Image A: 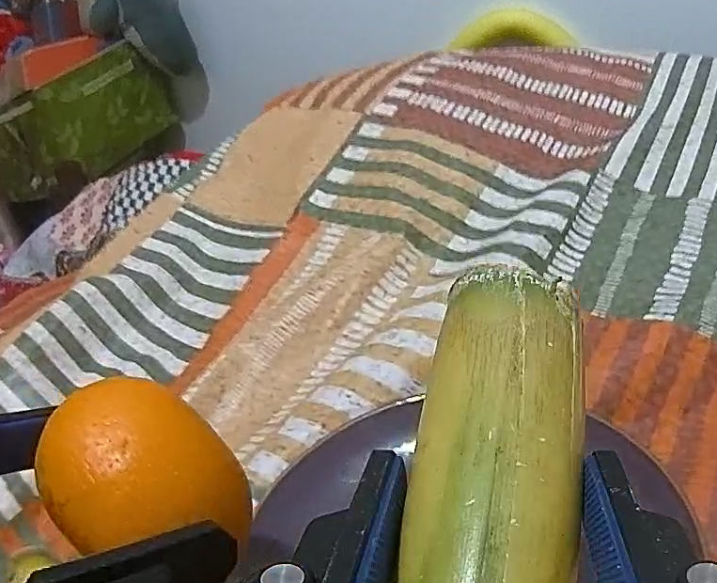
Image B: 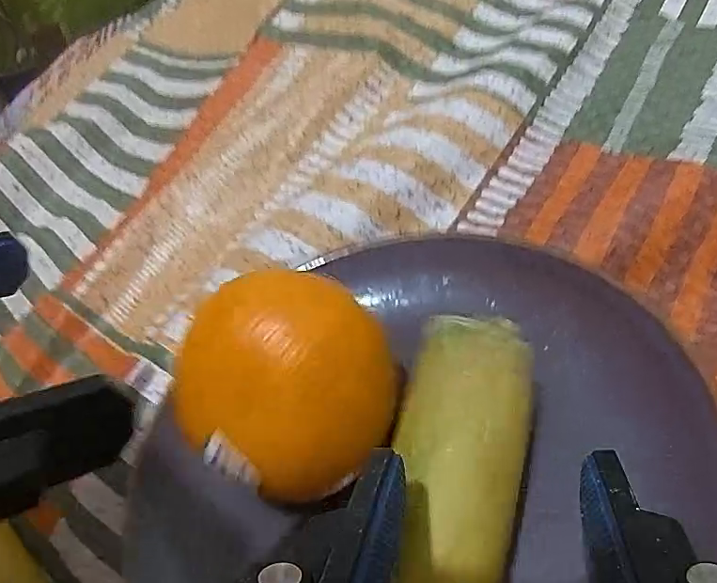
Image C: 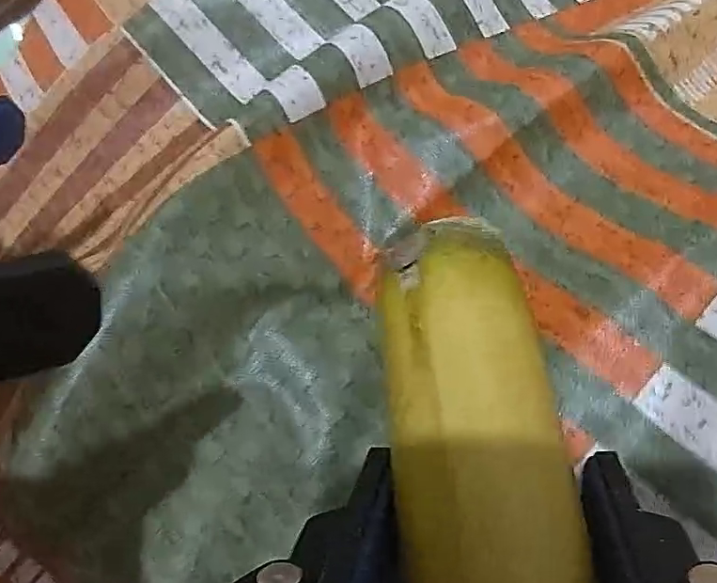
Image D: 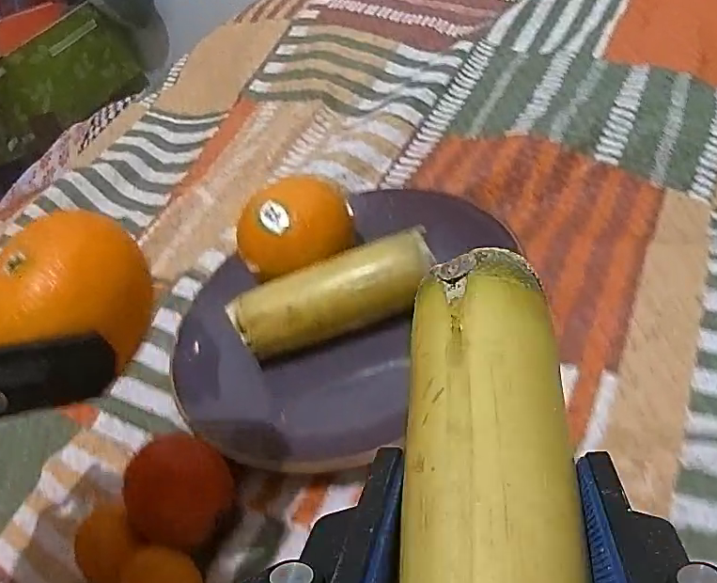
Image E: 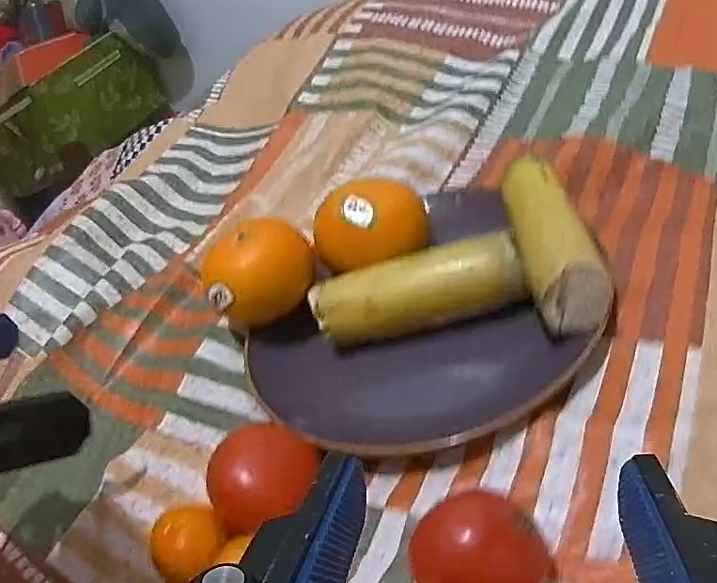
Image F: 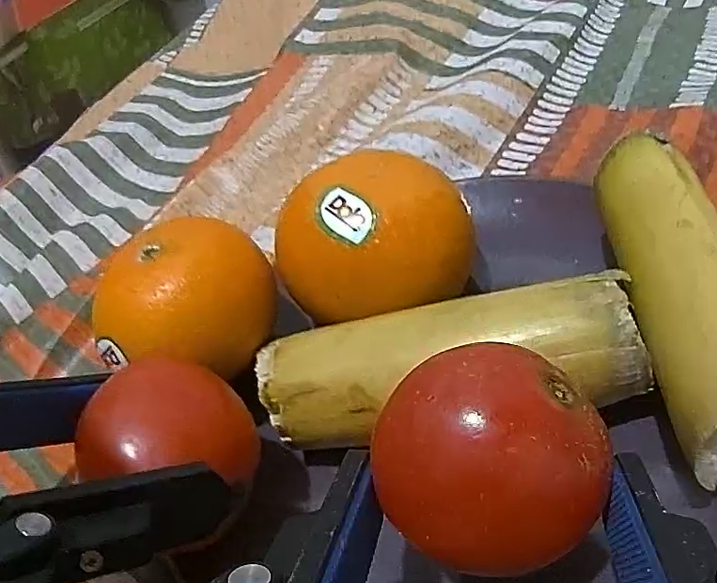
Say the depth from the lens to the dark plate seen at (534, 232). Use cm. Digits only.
20

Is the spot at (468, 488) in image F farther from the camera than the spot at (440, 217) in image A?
No

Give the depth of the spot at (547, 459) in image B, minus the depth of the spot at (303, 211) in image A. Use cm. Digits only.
-27

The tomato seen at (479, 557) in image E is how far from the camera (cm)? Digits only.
17

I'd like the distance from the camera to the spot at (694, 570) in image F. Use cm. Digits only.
7

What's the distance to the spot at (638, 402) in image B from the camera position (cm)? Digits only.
16

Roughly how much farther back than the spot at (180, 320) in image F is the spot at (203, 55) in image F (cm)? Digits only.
26

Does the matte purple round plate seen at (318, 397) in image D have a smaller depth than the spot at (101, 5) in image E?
Yes

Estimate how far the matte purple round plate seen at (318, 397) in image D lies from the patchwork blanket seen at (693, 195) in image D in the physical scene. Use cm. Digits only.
28

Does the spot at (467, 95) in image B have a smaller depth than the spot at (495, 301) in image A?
No

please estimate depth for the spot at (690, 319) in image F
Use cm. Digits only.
12

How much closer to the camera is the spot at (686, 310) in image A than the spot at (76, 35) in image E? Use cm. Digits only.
110

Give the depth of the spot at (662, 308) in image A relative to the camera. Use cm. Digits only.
29

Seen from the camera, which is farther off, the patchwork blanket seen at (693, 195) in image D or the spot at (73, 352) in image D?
patchwork blanket seen at (693, 195) in image D

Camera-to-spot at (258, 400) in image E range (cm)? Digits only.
28

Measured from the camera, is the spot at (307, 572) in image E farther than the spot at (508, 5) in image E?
No

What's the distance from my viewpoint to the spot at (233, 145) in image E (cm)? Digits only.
54

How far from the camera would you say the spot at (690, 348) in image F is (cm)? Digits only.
11

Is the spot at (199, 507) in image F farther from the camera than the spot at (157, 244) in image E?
No

